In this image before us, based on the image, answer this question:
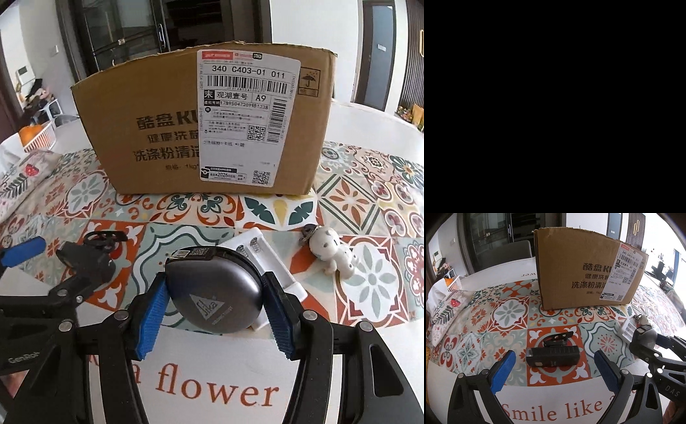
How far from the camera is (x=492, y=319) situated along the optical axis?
19.4 centimetres

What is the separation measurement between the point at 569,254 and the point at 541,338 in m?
0.14

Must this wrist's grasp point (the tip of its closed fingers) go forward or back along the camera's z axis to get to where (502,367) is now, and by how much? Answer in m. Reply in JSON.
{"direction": "back", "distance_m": 0.052}

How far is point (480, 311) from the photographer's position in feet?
0.70

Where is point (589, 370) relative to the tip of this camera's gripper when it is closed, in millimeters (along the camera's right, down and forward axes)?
(52, 37, 3)

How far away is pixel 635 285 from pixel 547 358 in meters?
0.24

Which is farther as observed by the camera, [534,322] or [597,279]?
[534,322]

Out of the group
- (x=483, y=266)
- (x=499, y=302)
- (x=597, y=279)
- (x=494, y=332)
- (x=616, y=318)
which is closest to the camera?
(x=597, y=279)

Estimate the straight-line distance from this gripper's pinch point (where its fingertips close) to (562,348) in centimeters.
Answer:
1.1

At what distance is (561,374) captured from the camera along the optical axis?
0.432 feet

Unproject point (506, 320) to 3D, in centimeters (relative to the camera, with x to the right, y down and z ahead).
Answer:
(-10.2, -0.5, 19.2)

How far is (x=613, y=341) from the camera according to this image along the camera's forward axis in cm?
16.1

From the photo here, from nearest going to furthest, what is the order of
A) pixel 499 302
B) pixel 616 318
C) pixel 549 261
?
pixel 549 261 < pixel 616 318 < pixel 499 302

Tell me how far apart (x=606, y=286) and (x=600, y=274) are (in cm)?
3.4

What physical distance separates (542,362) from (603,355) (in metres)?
0.08

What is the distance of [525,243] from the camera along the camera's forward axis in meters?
0.45

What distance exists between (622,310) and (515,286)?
30.9cm

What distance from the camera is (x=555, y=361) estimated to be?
121 millimetres

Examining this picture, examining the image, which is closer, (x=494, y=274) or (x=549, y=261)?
(x=549, y=261)

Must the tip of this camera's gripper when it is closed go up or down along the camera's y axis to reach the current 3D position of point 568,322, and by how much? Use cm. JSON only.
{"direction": "up", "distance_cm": 3.6}

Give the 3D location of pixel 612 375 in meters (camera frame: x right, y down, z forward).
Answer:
(0.048, 0.044, 0.065)

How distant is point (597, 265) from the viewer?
5.18 inches

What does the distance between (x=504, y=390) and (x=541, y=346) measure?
0.320 feet

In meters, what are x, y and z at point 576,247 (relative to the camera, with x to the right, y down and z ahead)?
(0.030, -0.106, 0.107)

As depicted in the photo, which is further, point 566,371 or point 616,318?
point 616,318

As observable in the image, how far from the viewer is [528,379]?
0.13 metres

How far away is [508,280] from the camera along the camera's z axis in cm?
30.4
